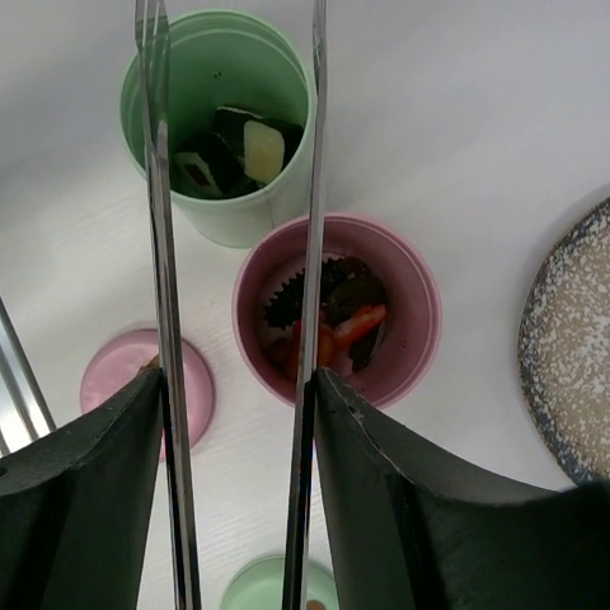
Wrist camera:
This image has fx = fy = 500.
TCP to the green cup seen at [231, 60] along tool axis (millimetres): 231
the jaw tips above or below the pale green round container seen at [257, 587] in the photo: above
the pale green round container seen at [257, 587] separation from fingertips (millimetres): 303
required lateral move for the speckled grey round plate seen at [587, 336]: right
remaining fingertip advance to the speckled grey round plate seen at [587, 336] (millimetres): 145
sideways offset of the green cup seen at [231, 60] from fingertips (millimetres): left by 7
